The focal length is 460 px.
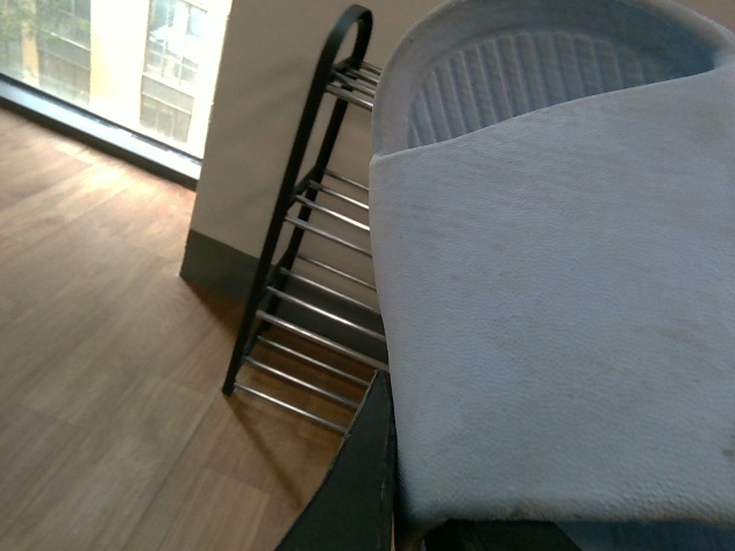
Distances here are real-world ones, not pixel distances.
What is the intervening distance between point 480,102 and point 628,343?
7.9 centimetres

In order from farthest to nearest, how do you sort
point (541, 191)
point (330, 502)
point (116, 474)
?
1. point (116, 474)
2. point (541, 191)
3. point (330, 502)

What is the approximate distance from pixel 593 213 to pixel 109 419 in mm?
717

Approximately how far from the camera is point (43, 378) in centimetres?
64.7

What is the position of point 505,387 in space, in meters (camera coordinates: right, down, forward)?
(0.020, 0.016, 0.066)

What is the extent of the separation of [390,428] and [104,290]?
0.880m

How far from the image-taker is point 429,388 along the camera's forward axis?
0.071 m

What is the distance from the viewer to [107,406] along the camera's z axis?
648mm

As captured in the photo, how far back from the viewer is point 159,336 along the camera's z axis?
77.6 cm

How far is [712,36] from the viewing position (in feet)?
0.349

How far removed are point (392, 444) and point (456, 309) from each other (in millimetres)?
23

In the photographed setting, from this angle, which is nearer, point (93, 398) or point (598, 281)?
point (598, 281)

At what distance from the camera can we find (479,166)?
8.9 centimetres

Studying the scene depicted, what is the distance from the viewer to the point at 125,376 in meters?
0.694

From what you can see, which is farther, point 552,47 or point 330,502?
point 552,47

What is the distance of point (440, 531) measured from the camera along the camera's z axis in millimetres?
62

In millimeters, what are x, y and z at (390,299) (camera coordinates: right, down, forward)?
(4, 4, 83)
